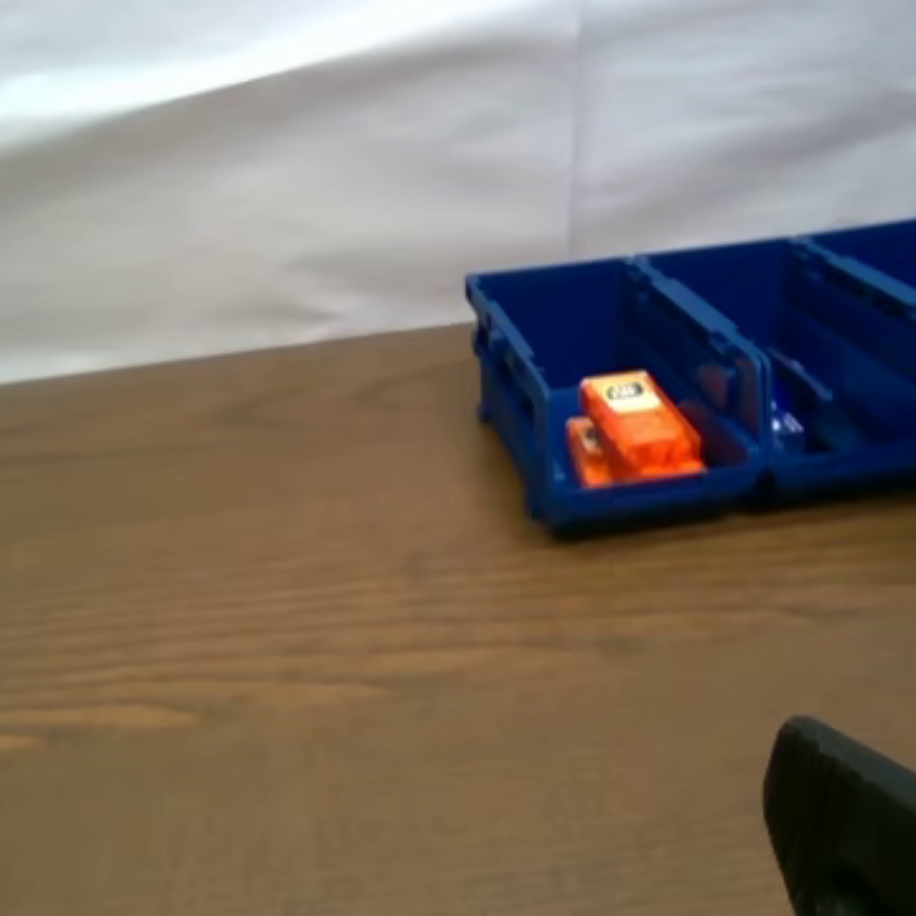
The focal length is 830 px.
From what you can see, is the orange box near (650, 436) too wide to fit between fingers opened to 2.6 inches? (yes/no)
no
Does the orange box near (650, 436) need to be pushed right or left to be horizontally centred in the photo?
left
